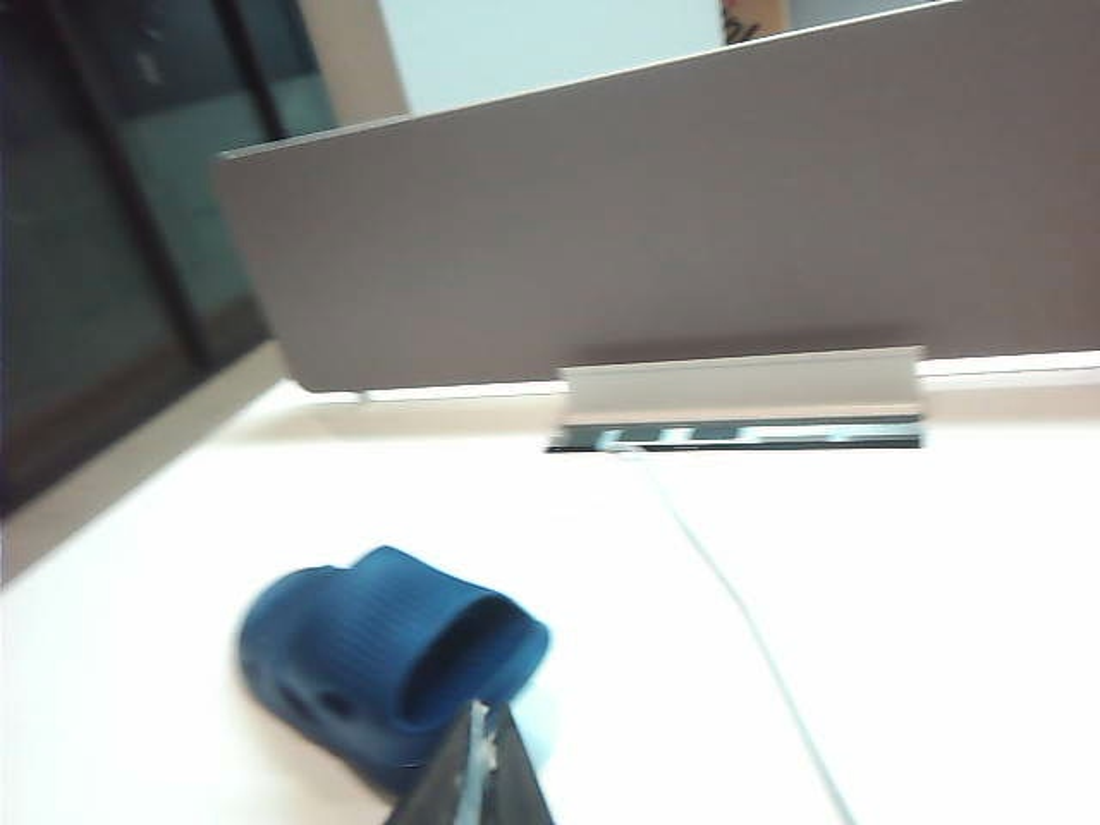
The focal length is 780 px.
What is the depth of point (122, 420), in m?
3.222
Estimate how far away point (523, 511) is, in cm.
75.7
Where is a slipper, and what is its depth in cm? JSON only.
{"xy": [365, 653], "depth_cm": 45.3}
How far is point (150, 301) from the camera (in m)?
3.440
